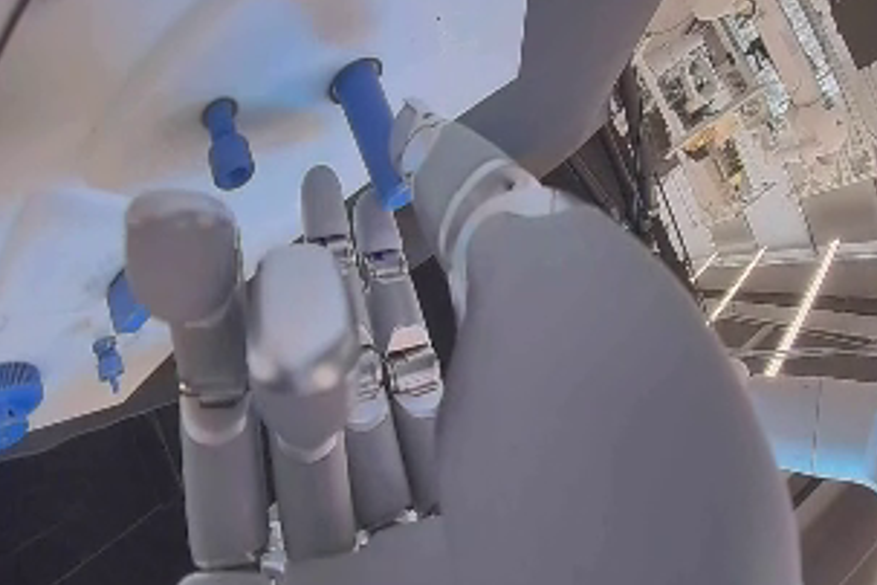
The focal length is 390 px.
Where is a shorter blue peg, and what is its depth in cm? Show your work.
Position in the image: (227, 134)
Opposite edges: (212, 103), (238, 186)
Size in pixels = √((238 − 212)² + (186 − 103)²) = 87 px
Physical size ≈ 2.3 cm
Depth = focal length × physical size / size in pixels = 390 × 2.3 / 87 = 10.3 cm
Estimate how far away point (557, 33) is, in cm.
22.6
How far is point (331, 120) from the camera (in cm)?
15.3
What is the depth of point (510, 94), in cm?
26.8
